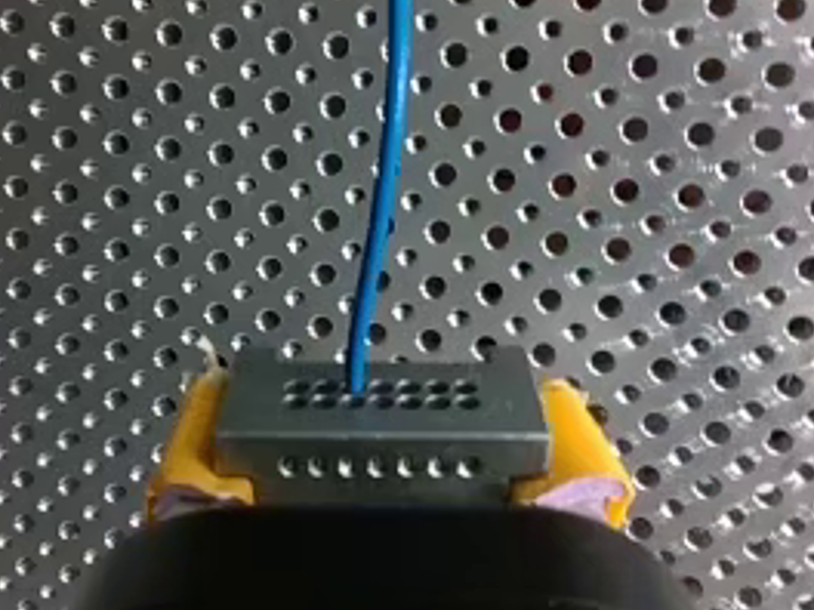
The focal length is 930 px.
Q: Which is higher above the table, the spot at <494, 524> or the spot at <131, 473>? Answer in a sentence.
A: The one that's higher is the spot at <494, 524>.
